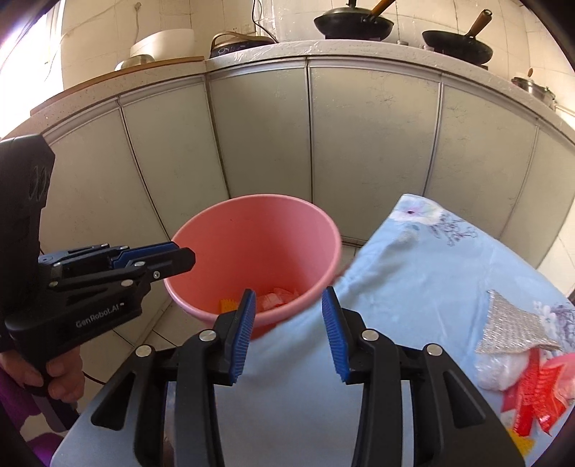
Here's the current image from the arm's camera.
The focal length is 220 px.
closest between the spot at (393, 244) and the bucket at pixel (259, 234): the spot at (393, 244)
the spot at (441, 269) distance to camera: 0.219 m
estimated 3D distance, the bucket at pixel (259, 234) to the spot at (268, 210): 0.049 m
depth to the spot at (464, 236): 0.240 m
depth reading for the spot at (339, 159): 0.676 m
